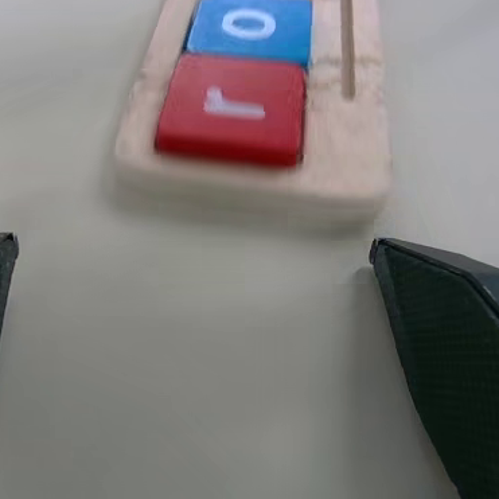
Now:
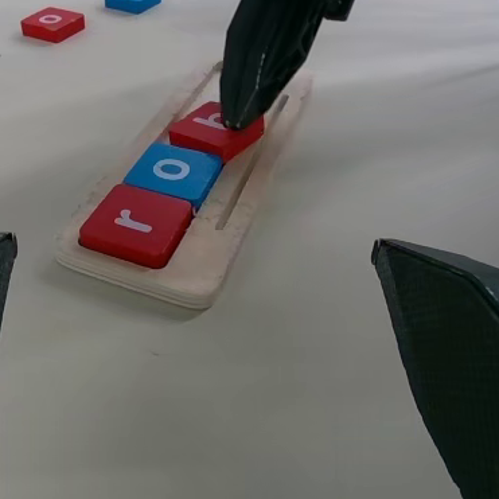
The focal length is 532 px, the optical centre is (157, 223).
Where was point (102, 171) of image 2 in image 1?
[137, 46]
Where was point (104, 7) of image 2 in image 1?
out of view
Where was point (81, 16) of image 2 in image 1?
out of view
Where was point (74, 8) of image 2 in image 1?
out of view
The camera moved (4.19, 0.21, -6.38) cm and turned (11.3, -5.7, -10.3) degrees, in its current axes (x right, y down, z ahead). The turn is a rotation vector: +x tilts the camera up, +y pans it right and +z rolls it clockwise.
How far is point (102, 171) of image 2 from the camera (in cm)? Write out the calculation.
Same point in image 1: (137, 46)
Lens distortion: small
Corrected for the turn = (137, 46) rotated by (-11.3, 5.7, 10.3) degrees = (211, 160)
Parallax in x = 211 − 102 = 109 px
Pixels from centre = 211 − 157 = 54 px
Depth = (focal length × move right − pixels from centre × move ahead) ÷ parallax = (532 × 4.19 − 54 × (-6.38)) ÷ 109 = (2229.08 − (-344.52)) ÷ 109 = 2573.6 ÷ 109 = 23.6 cm
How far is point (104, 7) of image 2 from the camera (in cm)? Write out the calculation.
Same point in image 1: out of view, so can't triangulate
Depth by eye ≈ 39.4 cm
